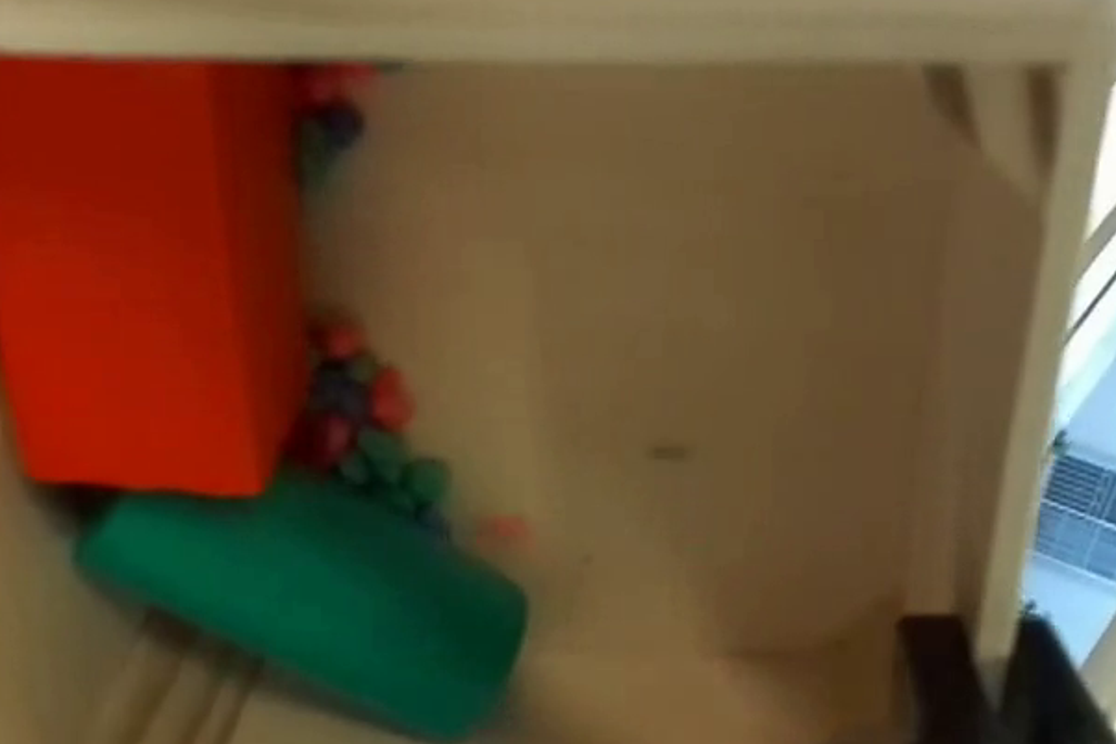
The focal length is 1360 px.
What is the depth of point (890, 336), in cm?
21.2
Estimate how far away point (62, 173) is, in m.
0.161
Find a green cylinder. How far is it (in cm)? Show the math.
Pixel: (306, 572)
Edges: (269, 662), (355, 493)
Size in pixels = √((355 − 269)² + (662 − 493)²) = 190 px
True size ≈ 3.0 cm
Depth = focal length × true size ÷ size in pixels = 1360 × 3.0 ÷ 190 = 21.5 cm
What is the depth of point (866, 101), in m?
0.192
